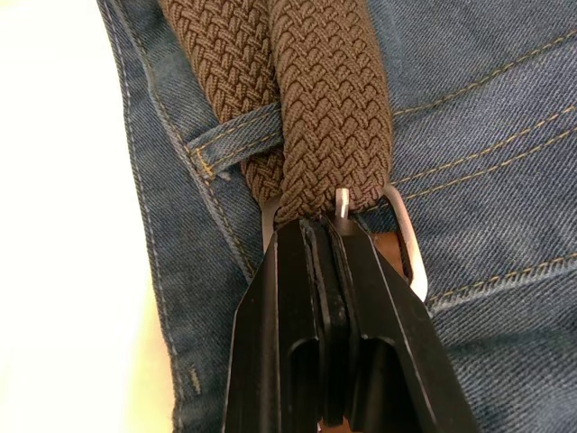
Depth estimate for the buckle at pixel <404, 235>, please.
89 mm
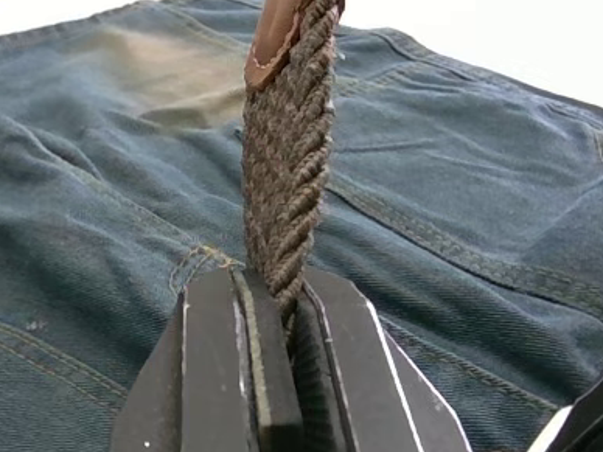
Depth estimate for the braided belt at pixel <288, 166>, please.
83 mm
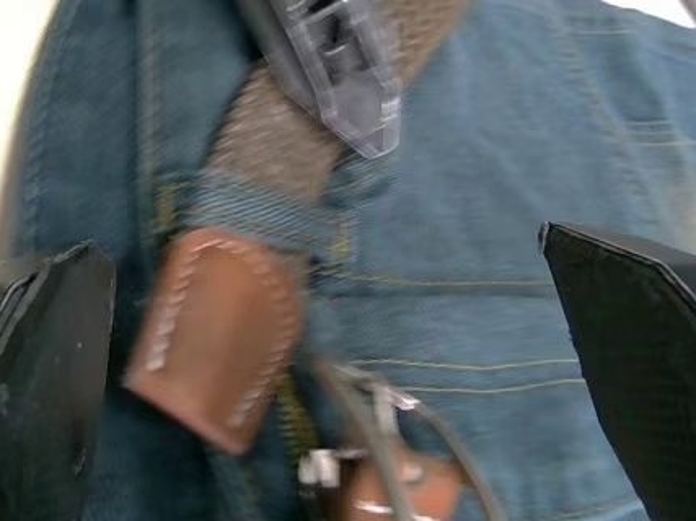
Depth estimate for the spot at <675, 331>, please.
75 mm
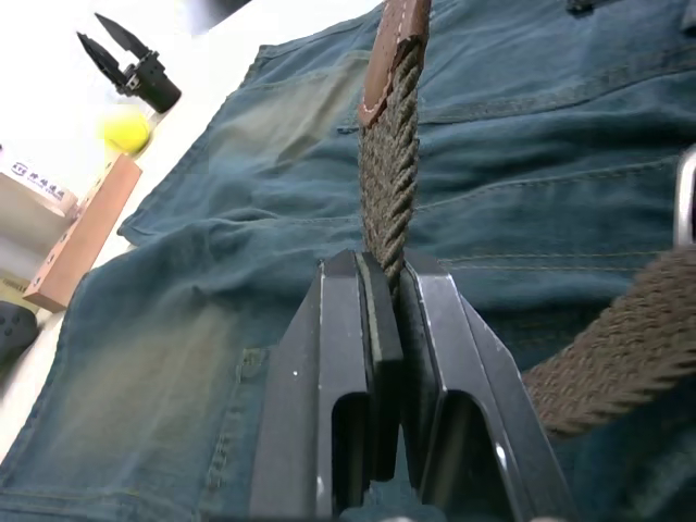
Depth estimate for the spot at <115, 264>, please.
352 mm
